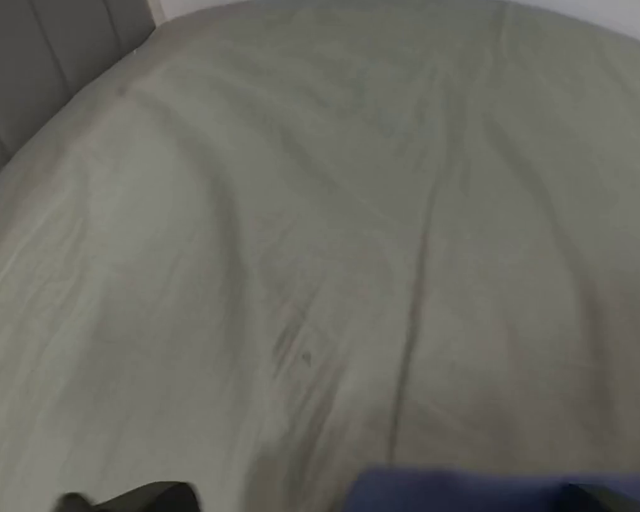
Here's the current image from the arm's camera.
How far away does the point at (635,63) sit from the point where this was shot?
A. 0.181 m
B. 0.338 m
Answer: B. 0.338 m
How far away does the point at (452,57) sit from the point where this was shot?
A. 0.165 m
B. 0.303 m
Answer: B. 0.303 m
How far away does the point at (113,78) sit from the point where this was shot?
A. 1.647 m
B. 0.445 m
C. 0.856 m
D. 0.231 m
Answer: B. 0.445 m
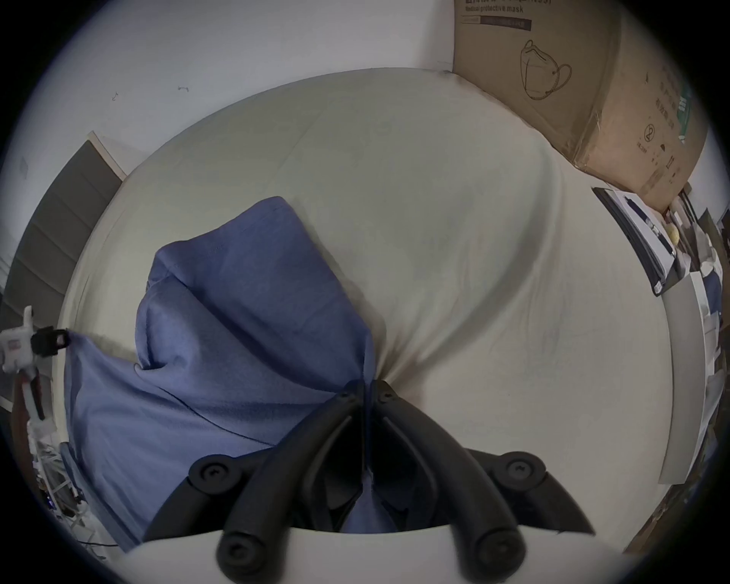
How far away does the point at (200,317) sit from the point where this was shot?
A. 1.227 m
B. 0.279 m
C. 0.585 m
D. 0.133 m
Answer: D. 0.133 m
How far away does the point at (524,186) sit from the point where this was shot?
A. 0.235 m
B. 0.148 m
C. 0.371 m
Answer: B. 0.148 m
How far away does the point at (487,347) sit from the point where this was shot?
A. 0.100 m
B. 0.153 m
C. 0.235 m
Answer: A. 0.100 m
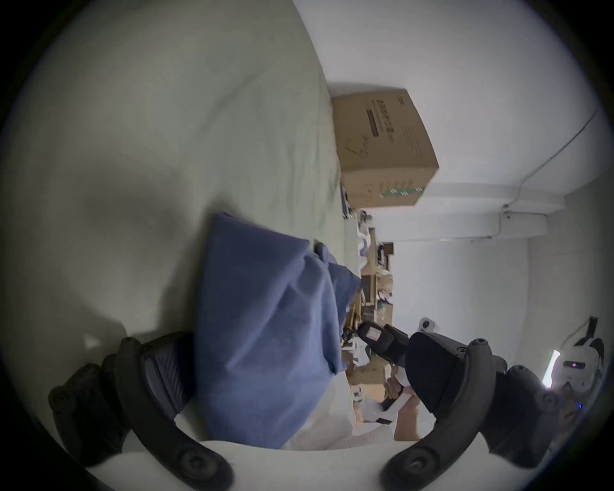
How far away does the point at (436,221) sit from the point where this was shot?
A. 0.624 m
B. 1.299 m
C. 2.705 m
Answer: C. 2.705 m
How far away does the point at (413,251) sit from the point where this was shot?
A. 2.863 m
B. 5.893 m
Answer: A. 2.863 m
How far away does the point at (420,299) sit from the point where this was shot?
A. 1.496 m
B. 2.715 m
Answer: B. 2.715 m
